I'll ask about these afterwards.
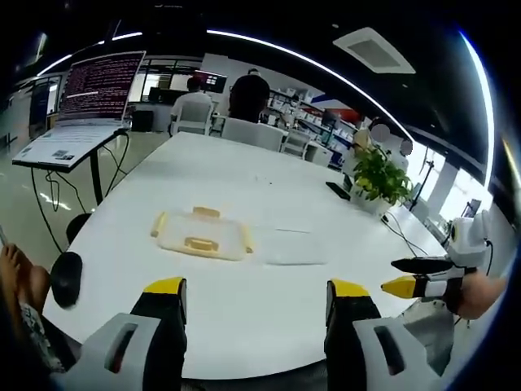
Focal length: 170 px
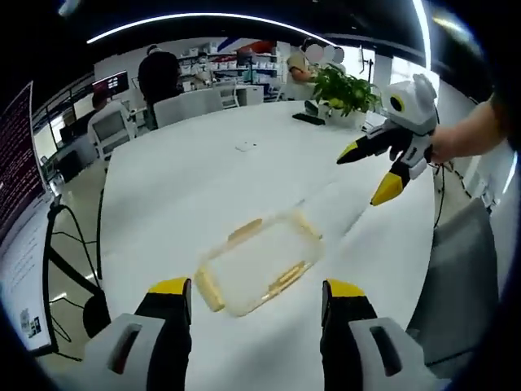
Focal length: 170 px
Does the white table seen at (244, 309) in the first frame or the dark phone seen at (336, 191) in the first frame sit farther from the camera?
dark phone
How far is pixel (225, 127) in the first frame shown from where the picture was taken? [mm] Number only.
1126
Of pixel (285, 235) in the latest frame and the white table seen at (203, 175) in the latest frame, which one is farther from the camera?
white table seen at (203, 175) in the latest frame
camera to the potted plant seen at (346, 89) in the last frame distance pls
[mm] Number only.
610
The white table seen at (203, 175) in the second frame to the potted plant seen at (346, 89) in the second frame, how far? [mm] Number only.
750
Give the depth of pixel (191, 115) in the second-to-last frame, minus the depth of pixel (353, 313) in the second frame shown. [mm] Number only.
1893
